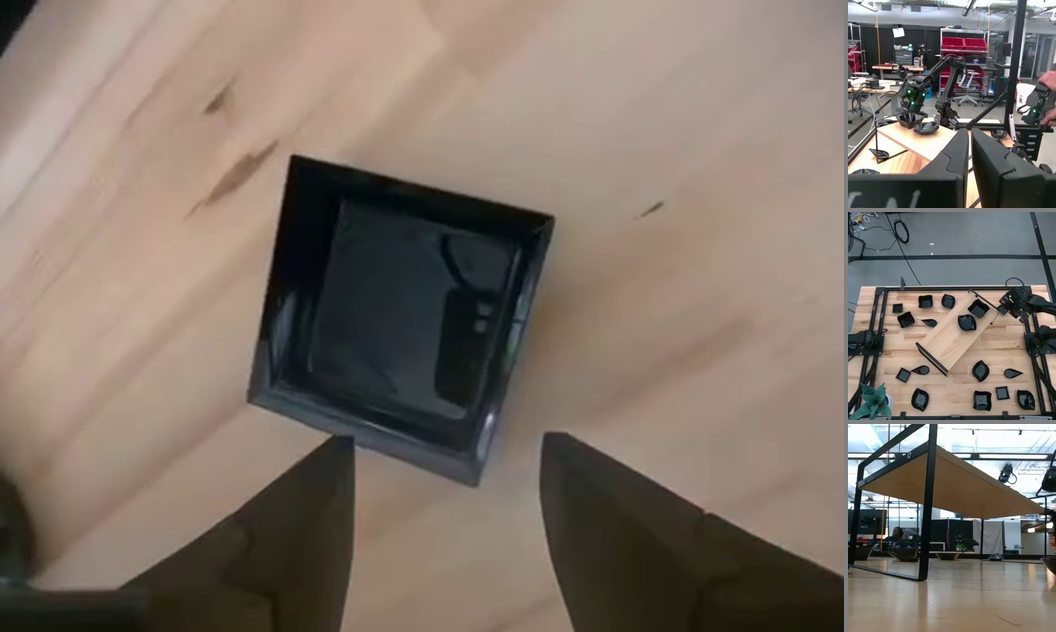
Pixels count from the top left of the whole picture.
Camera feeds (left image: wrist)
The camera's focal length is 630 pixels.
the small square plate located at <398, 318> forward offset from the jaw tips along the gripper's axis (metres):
0.050
